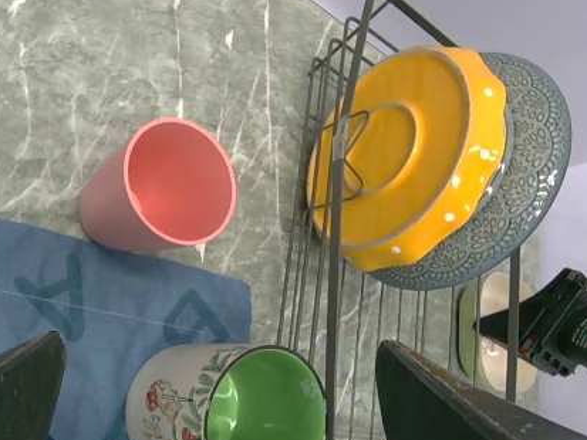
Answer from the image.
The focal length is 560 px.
1. What camera-frame translation would place the grey patterned plate at pixel (528, 188) exactly where the green-lined floral mug at pixel (228, 418) is (left/right, up/down, forward/back)?
left: 22.1 centimeters, then down: 17.8 centimeters, then forward: 3.8 centimeters
2. left or right: which way must the pink cup shift to be centred horizontally in the frame?
right
3. Horizontal direction for moving the rack at pixel (331, 294) to the green-lined floral mug? (left/right)
left
4. is the rack at pixel (331, 294) down or up from the grey patterned plate at pixel (528, 188) in the frame
down
